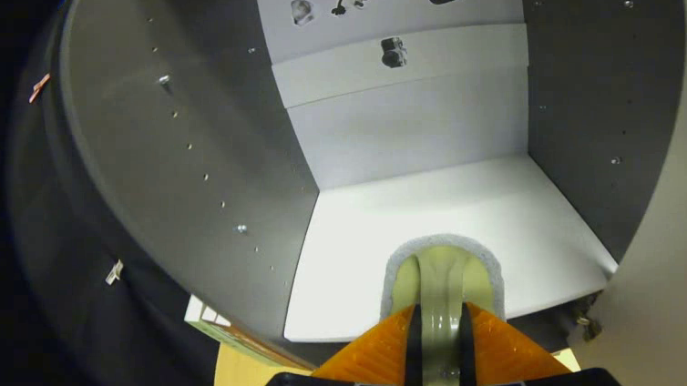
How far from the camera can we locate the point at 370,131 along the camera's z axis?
40.6 cm

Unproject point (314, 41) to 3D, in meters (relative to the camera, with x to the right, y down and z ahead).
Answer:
(-0.051, -0.214, 0.334)

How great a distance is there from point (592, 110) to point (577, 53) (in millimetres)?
69

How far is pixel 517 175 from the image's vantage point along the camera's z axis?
0.356 metres

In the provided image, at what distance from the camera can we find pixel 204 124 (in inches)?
9.43

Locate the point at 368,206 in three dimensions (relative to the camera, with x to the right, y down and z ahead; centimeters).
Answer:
(3.3, 2.0, 40.1)

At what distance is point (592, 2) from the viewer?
5.18 inches

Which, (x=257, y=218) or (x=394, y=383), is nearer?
(x=394, y=383)

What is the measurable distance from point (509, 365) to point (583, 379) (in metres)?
0.029

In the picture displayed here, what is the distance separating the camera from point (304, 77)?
0.365 meters

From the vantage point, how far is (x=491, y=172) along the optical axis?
37.9 cm

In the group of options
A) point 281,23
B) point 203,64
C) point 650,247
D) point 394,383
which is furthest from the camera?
point 281,23

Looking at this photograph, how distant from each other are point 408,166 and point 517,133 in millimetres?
177

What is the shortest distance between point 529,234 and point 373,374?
0.262m

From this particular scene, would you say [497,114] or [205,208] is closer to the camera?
[205,208]

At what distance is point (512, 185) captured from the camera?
0.341 meters

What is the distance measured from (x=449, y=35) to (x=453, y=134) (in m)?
0.161

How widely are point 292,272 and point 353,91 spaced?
265 millimetres

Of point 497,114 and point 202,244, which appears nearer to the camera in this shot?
point 202,244

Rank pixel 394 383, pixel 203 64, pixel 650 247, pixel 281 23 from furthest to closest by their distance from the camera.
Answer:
pixel 281 23 → pixel 203 64 → pixel 650 247 → pixel 394 383

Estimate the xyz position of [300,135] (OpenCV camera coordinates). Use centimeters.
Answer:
(-6.5, -9.2, 42.1)

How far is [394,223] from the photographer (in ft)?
1.166

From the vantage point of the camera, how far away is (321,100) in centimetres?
38.5
